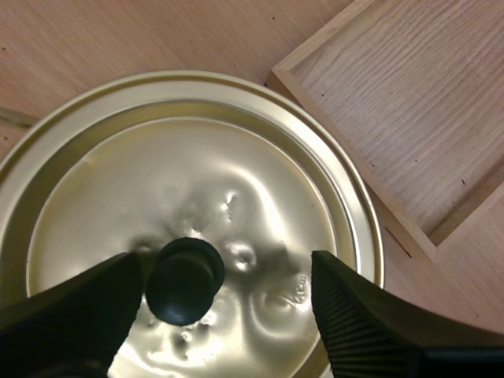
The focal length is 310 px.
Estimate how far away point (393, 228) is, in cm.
20.6
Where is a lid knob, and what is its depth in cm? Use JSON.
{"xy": [185, 280], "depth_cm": 10.0}
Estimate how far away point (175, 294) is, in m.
0.099
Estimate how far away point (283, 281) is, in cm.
13.3
